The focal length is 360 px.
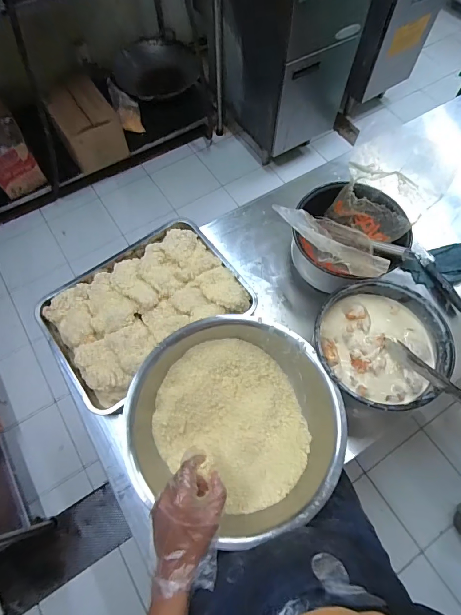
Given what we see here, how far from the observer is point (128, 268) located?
73.1 cm

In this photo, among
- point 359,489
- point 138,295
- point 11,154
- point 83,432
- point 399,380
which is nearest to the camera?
point 399,380

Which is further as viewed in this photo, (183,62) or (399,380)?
(183,62)

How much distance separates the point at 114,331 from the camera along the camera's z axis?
2.253ft

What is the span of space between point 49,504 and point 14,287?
85.4 centimetres

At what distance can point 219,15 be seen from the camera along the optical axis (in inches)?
61.06

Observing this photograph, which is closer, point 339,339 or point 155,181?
point 339,339

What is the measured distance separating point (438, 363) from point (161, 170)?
5.418 ft

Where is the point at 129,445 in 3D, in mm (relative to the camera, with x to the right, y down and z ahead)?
(-157, 214, 552)

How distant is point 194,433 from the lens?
643 millimetres

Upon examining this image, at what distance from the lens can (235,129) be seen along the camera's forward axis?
6.440 feet

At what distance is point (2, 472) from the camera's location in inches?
46.31

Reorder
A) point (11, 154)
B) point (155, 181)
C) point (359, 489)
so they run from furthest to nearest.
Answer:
point (155, 181) > point (11, 154) > point (359, 489)

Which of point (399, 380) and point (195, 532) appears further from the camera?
point (399, 380)

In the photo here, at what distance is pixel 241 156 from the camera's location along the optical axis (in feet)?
6.402

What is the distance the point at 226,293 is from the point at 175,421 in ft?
0.843

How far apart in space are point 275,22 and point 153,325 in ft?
4.236

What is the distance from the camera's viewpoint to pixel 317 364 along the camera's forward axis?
1.971 feet

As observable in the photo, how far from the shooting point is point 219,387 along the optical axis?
651mm

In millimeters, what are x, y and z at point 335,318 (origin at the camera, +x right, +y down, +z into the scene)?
(201, 21, 677)

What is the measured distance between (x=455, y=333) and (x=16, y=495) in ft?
4.578

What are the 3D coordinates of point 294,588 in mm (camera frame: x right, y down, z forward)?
(68, 298, 377)

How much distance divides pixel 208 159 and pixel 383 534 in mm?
1824
